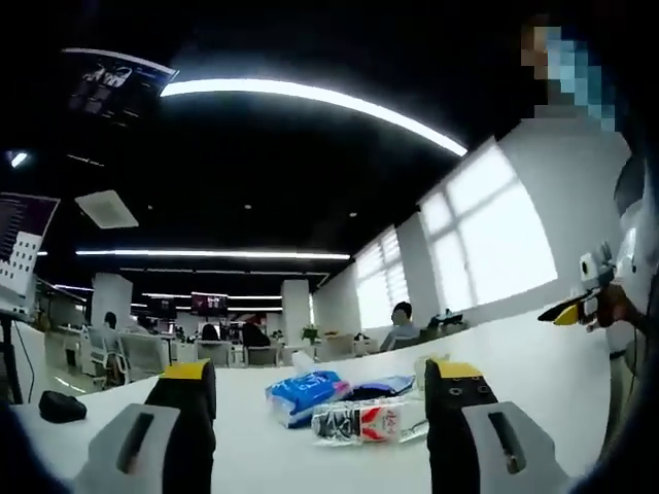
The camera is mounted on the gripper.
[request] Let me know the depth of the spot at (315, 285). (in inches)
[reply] 238.9 in
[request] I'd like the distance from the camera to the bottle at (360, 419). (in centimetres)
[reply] 21.1 cm
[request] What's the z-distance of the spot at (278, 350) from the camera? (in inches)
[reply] 106.7 in
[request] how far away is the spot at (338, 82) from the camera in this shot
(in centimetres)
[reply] 142.6 cm
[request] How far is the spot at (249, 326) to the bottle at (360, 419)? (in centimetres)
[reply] 283.6 cm
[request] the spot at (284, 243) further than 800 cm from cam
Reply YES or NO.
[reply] NO
